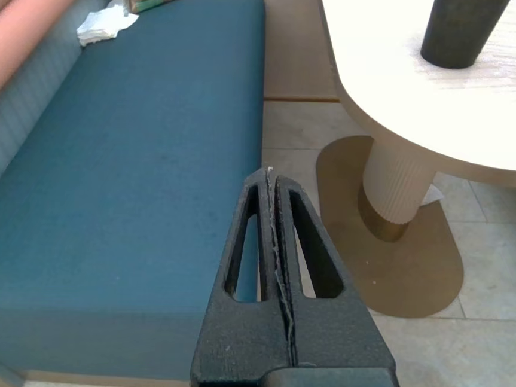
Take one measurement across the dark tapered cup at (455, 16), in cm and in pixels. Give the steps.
Physical span ≈ 6.6 cm
Edges: (431, 9), (493, 27)
Span in pixels = √((493 - 431)² + (27 - 9)²) = 65 px
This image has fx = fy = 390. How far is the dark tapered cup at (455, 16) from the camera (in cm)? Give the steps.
Depth = focal length × physical span / span in pixels = 390 × 6.6 / 65 = 39.6 cm
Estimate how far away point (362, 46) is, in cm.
48.1
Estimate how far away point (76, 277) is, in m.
0.628
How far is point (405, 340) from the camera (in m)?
1.093
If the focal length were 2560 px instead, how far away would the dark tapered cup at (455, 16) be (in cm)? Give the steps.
Depth = focal length × physical span / span in pixels = 2560 × 6.6 / 65 = 259.9 cm
